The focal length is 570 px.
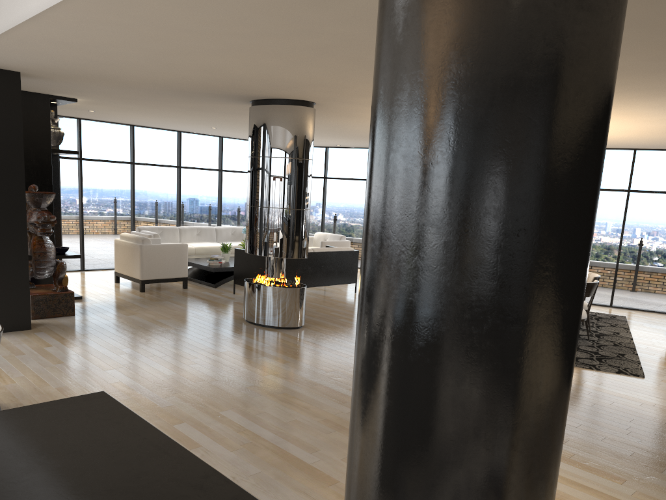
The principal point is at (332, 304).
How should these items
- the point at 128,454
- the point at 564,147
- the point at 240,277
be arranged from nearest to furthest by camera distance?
1. the point at 128,454
2. the point at 564,147
3. the point at 240,277

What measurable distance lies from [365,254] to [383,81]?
63 centimetres

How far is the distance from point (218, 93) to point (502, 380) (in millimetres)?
5527

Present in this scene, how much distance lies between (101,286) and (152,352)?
395 cm

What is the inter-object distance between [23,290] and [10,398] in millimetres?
2264

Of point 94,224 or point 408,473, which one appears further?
point 94,224

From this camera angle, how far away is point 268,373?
5.44m

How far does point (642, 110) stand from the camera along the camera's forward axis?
5.97 metres

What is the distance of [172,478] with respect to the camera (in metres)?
1.28

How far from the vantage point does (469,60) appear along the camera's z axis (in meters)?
1.89

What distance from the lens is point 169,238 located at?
37.5 feet

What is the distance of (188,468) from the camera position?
1328 millimetres

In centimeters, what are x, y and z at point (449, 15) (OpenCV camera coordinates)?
(38, -95, 189)

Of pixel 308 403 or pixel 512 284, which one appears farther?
pixel 308 403

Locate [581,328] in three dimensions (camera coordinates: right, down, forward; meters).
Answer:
(3.54, 0.33, 8.20)

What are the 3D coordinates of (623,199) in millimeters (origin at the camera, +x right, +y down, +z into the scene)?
(5011, -1819, 9907)

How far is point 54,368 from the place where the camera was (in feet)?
17.0

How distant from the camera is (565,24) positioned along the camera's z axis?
1869mm

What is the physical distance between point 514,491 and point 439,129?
1.38 metres

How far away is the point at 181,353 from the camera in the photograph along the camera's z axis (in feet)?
19.4

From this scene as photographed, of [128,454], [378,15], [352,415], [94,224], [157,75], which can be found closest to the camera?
[128,454]

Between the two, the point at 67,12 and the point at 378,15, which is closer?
the point at 378,15

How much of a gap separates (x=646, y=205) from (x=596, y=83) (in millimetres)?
9031
